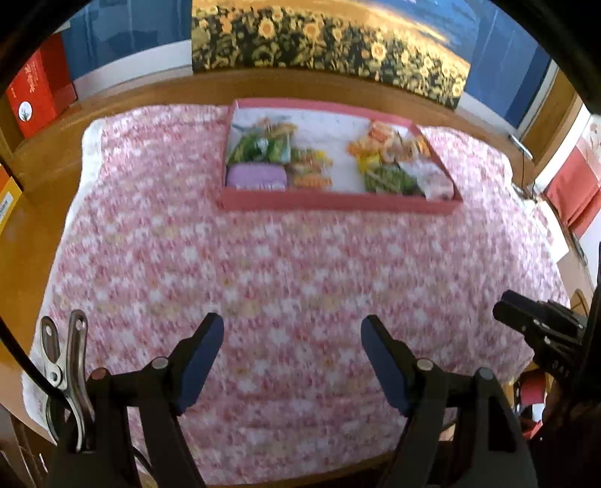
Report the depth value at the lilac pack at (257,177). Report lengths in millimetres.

Close to 206mm.

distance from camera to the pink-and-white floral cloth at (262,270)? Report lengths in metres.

Estimated at 0.178m.

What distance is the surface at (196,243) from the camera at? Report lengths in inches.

7.1in or so.

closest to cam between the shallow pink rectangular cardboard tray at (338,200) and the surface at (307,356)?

The surface at (307,356), it seems.

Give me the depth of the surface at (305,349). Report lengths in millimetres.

153mm from the camera.

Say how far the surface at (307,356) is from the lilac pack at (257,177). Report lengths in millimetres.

161mm or so.

